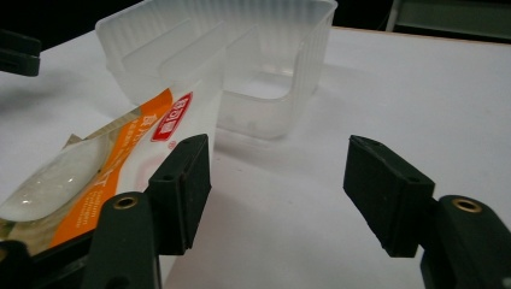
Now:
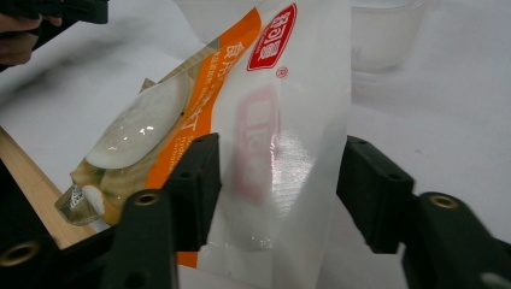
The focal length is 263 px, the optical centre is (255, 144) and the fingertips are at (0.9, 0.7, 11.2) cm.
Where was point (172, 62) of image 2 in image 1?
[101, 118]
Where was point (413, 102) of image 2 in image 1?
[291, 165]
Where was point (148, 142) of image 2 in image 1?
[64, 196]
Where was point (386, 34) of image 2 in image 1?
[269, 115]
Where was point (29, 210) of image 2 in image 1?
out of view
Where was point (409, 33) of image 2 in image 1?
[285, 115]
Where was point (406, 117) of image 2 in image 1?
[285, 176]
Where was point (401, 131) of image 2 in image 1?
[280, 186]
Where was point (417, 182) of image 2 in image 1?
[284, 225]
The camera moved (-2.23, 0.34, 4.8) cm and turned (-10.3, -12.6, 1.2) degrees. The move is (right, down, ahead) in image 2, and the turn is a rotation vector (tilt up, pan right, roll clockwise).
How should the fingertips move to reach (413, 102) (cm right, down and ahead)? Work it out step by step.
Match in image 1: (291, 165)
Lens distortion: small
Corrected for the turn = (291, 165) rotated by (10.3, 12.6, -1.2) degrees = (353, 116)
Parallax in x = 353 - 413 = -60 px
Pixels from centre = 353 - 255 = 98 px
Depth = (focal length * move right - pixels from centre * move ahead) / parallax = (263 * (-2.23) - 98 * 4.8) / (-60) = (-586.49 - 470.4) / (-60) = -1056.89 / (-60) = 17.6 cm
Right of the camera ~ 10.7 cm
Down from the camera ~ -2.8 cm
From the fingertips = (right, down, depth) - fingertips = (10.7, -2.8, 17.6) - (0.9, 0.7, 11.2) = (9.8, -3.5, 6.4) cm
If I closed now, would that point be between the fingertips? no
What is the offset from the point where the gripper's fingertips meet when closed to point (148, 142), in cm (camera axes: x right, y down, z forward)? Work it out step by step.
Match in image 1: (64, 196)
Lens distortion: small
Corrected for the turn = (64, 196) rotated by (10.3, 12.6, -1.2) degrees = (144, 148)
Parallax in y = 148 - 142 = 6 px, too small to triangulate
Estimated depth ~ 17.0 cm
Right of the camera = (x - centre x) * depth / focal length = (148 - 255) * 17.0 / 263 = -6.9 cm
Down from the camera = (y - centre y) * depth / focal length = (142 - 144) * 17.0 / 263 = -0.1 cm
From the fingertips = (right, down, depth) - fingertips = (-6.9, -0.1, 17.0) - (0.9, 0.7, 11.2) = (-7.8, -0.8, 5.8) cm
If I closed now, would that point be between the fingertips? no
